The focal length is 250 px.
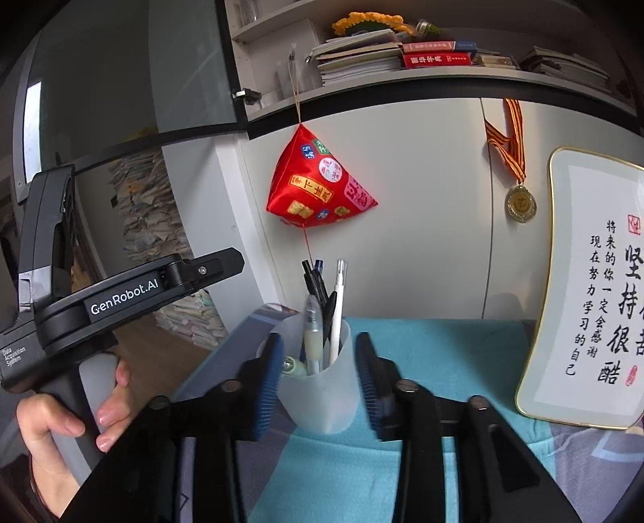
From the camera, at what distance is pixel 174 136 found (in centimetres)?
34.5

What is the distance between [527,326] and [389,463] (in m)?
0.243

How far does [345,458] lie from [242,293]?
563mm

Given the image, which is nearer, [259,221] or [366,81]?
[366,81]

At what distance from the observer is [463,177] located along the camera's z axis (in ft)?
1.201

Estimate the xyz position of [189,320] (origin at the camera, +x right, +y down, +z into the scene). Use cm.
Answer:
(-65.8, 23.1, 111.2)

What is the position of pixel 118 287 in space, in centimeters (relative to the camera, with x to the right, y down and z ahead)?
(-8.2, 0.5, 7.6)

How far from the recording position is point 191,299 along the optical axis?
3.268 feet

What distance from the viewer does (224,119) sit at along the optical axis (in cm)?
44.7

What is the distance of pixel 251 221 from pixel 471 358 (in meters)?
0.545

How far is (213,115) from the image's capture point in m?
0.419

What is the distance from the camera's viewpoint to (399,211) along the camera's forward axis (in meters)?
0.449

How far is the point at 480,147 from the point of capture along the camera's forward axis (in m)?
0.326

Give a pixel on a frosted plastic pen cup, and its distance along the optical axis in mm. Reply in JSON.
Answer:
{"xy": [322, 398], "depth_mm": 172}

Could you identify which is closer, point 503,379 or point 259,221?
point 503,379

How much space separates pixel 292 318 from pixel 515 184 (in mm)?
444

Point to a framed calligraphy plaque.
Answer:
[596,290]

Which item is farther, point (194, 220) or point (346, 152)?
point (194, 220)

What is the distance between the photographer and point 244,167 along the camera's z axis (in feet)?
1.760
